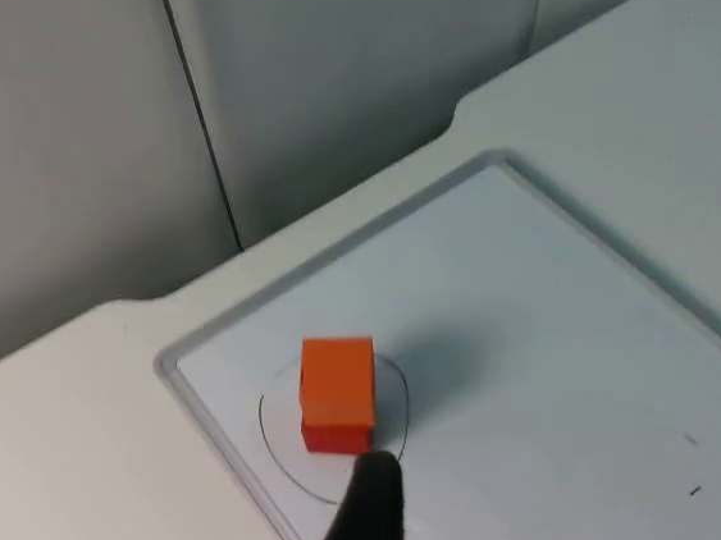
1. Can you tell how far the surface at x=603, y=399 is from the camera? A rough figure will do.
Approx. 63 cm.
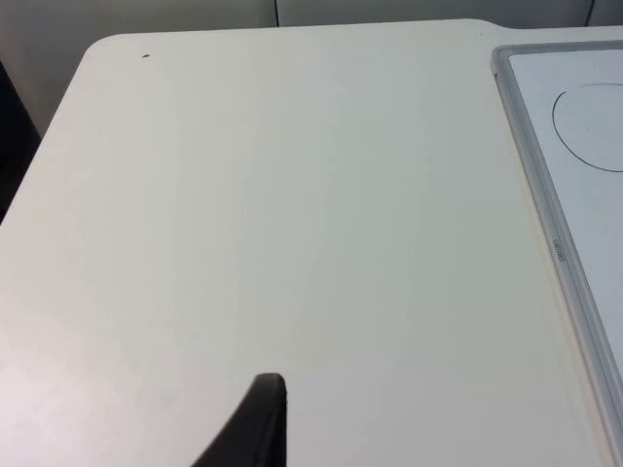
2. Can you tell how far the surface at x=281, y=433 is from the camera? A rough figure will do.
Approx. 9 cm.
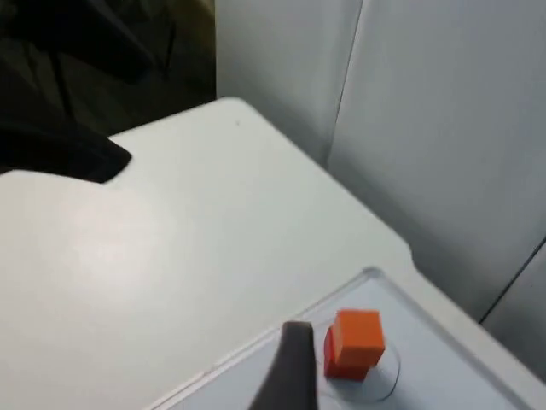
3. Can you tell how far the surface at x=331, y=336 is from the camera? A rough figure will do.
Approx. 64 cm.
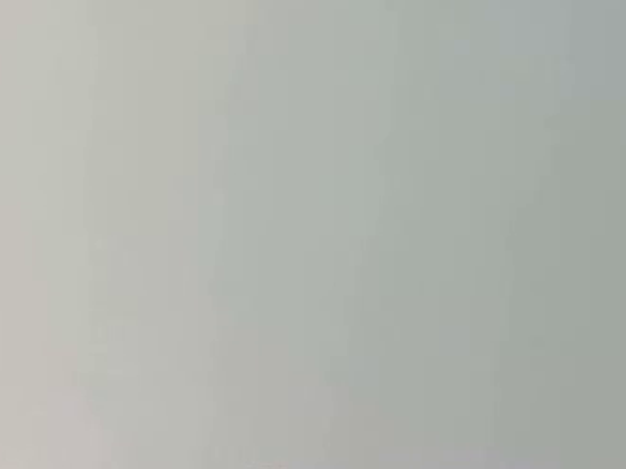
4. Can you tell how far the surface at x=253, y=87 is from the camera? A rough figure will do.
Approx. 58 cm.
